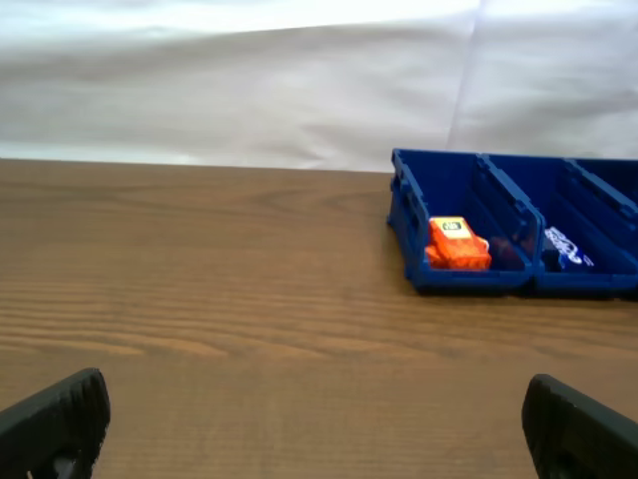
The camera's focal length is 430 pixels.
Q: how far are the fingertips from the blue packet at (x=565, y=260)? Reply in plain English. Looks like 0.385m.
